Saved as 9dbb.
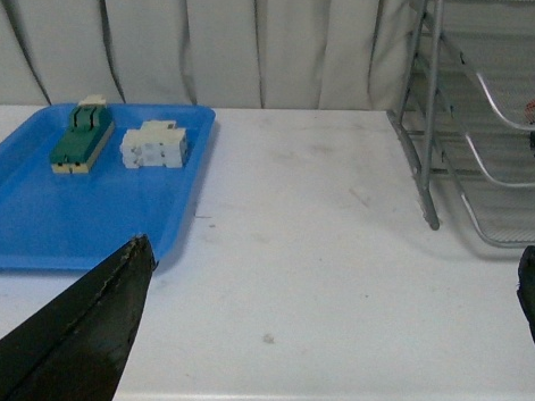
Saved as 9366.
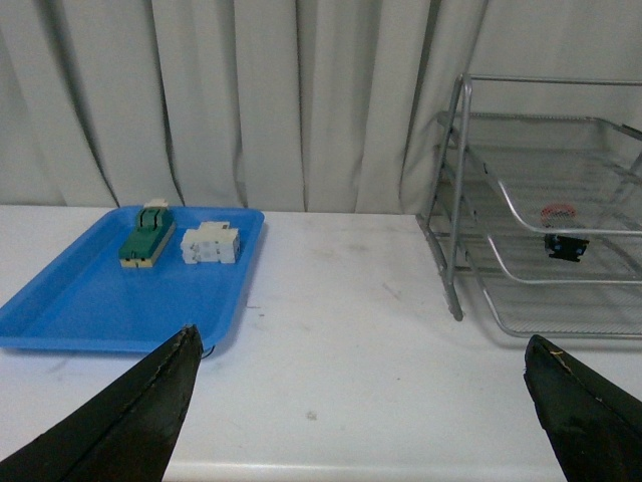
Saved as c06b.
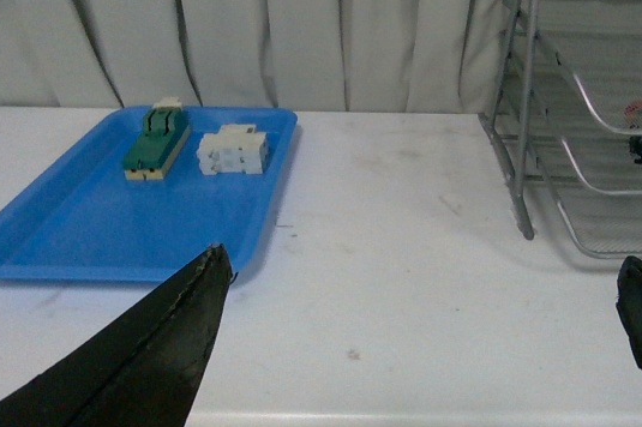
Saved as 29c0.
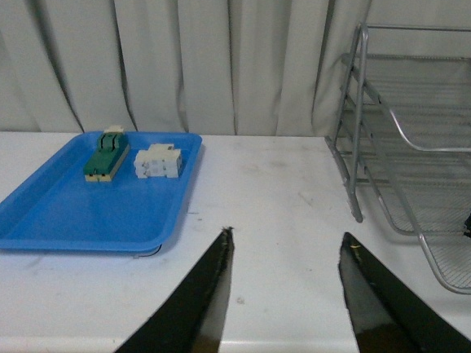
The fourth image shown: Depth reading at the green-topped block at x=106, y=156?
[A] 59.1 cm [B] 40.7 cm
A
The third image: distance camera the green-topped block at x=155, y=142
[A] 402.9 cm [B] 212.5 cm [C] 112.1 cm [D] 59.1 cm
D
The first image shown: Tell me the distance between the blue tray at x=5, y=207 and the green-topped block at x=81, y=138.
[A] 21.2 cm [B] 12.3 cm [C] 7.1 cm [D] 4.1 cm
B
